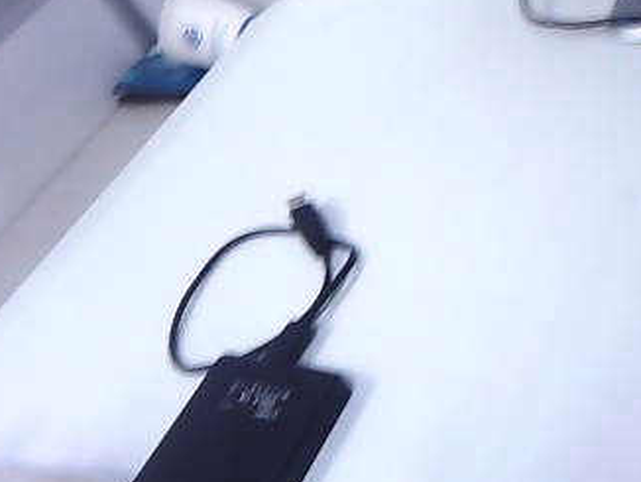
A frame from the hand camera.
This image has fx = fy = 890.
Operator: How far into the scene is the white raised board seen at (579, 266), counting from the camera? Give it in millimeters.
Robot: 381 mm
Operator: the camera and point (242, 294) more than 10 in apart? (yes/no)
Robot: Yes
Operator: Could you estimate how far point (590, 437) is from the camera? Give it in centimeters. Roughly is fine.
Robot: 32 cm
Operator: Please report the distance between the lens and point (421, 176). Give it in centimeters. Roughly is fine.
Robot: 49 cm
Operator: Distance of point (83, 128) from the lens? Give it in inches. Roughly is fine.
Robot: 36 in
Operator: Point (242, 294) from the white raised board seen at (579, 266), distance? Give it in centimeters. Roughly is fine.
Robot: 19 cm
